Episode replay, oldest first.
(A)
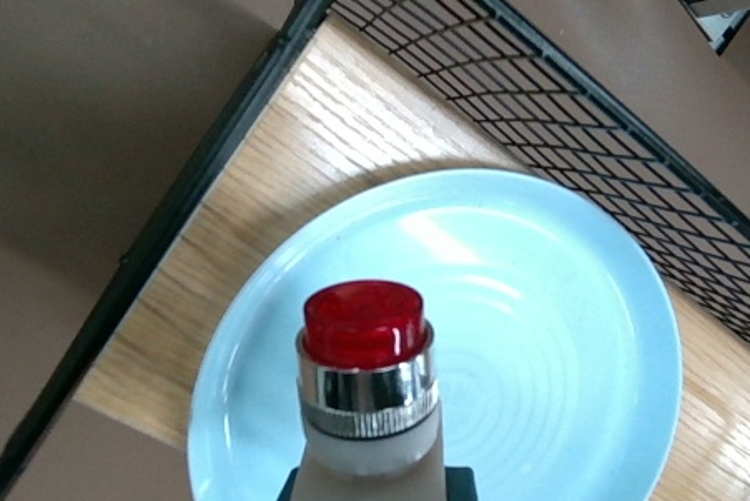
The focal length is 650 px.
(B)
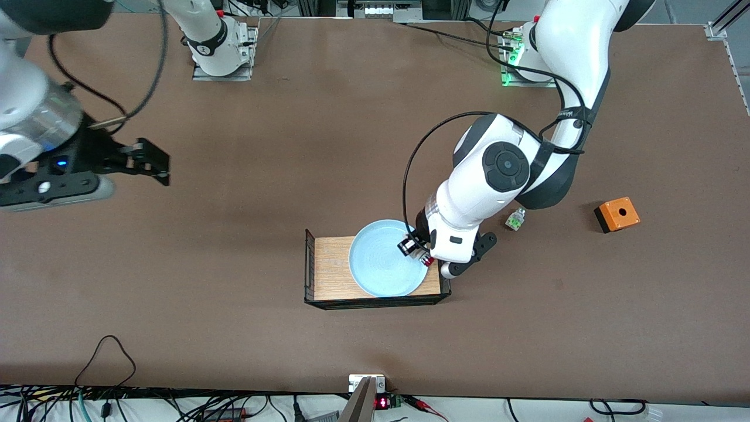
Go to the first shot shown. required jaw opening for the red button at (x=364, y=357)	2.4 centimeters
